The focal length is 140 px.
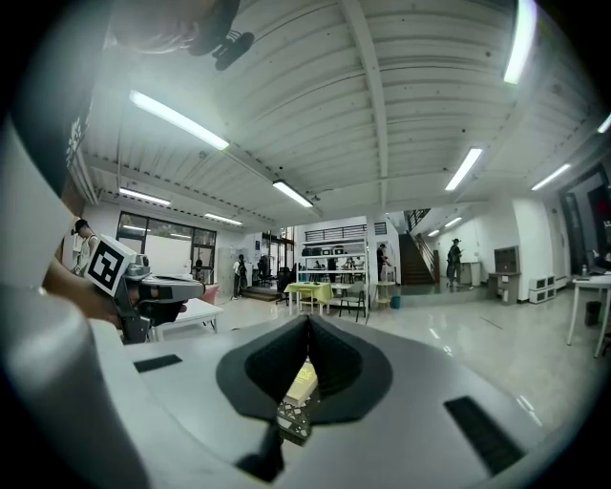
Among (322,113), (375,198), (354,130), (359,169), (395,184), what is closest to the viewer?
(322,113)

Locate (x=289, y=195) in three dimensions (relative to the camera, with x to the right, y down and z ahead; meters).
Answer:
(-0.359, -0.933, 2.603)

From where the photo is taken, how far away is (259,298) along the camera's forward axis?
15.184 ft

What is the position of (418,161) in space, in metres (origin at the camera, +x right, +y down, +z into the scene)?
(1.904, -1.450, 1.948)

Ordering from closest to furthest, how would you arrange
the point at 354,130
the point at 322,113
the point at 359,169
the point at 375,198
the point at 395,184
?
the point at 322,113 → the point at 354,130 → the point at 359,169 → the point at 395,184 → the point at 375,198

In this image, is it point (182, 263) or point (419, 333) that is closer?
point (419, 333)

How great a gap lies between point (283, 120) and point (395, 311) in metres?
4.105

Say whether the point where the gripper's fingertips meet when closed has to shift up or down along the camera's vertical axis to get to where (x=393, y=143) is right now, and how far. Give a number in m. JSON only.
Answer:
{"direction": "up", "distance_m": 1.538}

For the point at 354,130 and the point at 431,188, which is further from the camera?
the point at 431,188

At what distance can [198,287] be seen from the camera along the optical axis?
0.640 feet

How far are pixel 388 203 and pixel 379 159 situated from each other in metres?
1.845

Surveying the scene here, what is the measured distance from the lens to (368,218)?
3860 mm

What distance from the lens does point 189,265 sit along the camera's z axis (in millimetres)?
4083

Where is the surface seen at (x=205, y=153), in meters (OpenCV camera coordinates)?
(-1.612, -1.437, 1.747)

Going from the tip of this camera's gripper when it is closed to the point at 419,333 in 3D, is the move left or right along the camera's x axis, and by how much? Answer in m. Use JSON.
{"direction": "right", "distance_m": 1.739}

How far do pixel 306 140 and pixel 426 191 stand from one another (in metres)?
3.091

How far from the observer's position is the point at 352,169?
239.4cm

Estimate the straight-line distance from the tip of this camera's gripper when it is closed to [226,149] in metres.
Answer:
2.312

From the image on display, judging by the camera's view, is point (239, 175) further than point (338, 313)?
No

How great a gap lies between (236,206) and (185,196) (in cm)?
143.3

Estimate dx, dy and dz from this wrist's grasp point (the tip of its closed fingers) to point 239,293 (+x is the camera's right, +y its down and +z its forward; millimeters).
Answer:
(-2565, 1734, 4769)

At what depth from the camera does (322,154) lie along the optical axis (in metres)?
2.034

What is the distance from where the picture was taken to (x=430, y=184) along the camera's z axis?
254.3 cm

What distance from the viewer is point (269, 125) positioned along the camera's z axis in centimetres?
146.9

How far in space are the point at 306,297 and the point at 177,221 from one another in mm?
5115

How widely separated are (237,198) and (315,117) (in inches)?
108.40

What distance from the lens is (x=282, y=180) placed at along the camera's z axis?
7.244 ft
